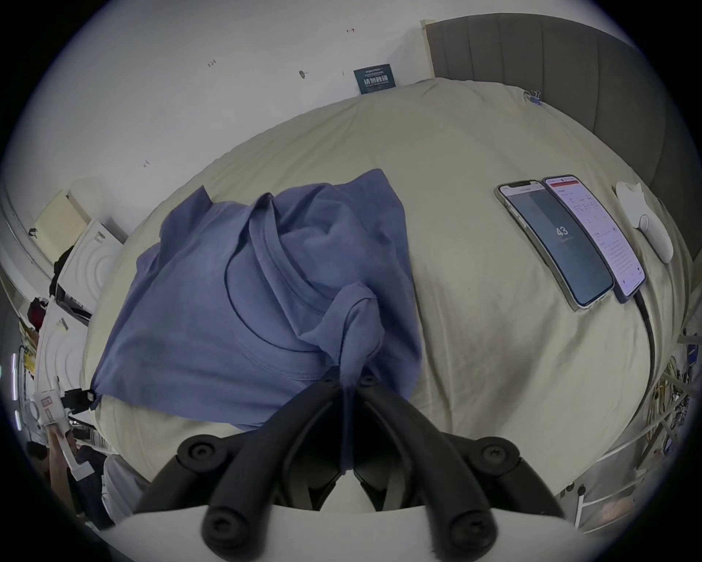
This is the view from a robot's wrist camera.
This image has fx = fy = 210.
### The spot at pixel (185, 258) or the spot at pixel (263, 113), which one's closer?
The spot at pixel (185, 258).

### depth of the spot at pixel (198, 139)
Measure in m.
0.70 metres.

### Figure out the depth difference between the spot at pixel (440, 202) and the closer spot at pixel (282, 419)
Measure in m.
0.12 metres.

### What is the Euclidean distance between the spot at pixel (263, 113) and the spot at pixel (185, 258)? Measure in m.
0.90 metres.

